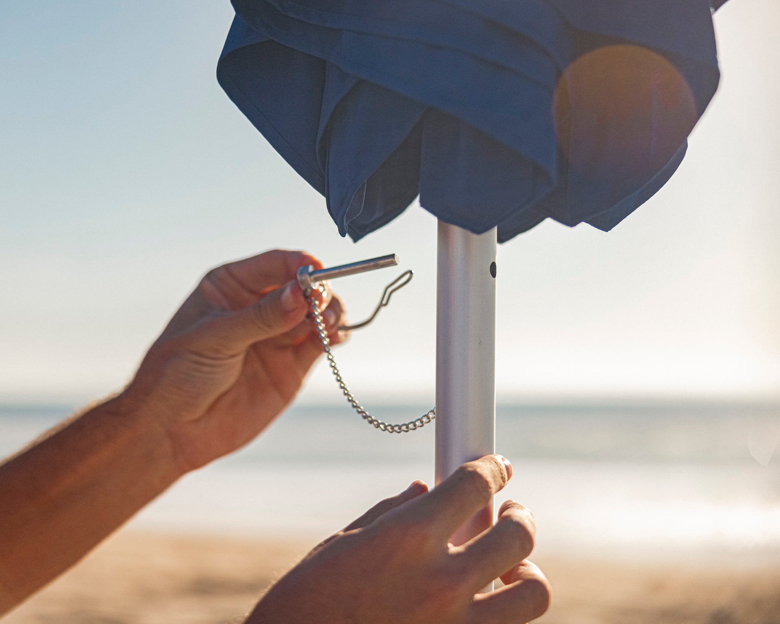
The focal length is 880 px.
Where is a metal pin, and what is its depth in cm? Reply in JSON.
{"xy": [341, 271], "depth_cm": 59.2}
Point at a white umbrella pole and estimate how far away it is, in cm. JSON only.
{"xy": [465, 356], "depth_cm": 52.3}
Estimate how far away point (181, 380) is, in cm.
78.7
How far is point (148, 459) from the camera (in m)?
0.813
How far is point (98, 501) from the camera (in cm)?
79.2
